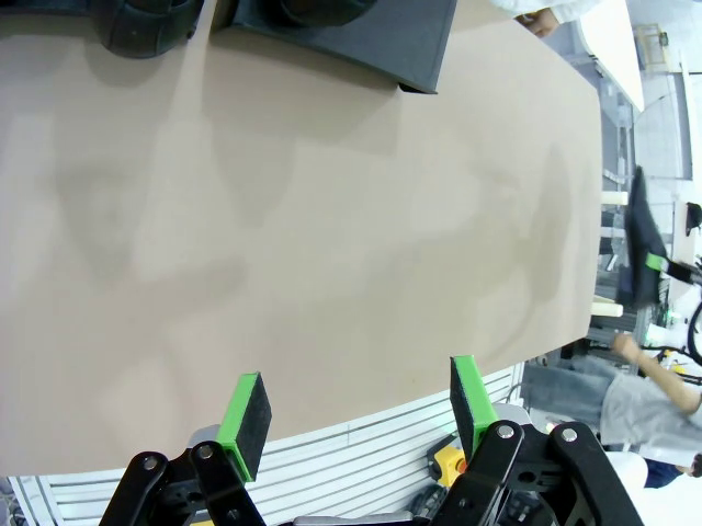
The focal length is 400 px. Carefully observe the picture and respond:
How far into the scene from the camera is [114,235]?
0.28 meters

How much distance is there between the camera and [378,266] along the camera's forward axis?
17.02 inches

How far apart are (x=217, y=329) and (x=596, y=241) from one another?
2.733ft

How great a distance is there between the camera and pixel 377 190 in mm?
419

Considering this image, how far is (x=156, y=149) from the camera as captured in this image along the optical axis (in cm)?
28.6

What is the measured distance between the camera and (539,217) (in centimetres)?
62.2

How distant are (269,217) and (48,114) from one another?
215mm

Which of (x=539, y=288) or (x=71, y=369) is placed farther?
(x=539, y=288)

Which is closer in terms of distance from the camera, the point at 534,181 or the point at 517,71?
the point at 517,71

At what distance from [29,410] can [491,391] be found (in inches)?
33.75

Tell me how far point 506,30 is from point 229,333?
1.962 ft

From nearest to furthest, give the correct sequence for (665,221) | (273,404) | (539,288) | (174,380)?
(174,380), (273,404), (539,288), (665,221)

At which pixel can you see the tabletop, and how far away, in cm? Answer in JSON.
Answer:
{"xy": [306, 218], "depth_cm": 37.4}

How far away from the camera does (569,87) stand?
66.7 centimetres

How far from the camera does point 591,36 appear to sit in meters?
0.74

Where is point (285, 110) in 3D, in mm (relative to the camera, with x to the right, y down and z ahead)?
(-60, -147, 347)

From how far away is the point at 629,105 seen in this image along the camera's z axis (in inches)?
121.42

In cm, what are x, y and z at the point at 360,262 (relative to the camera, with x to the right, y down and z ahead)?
(1.0, -0.7, 41.7)
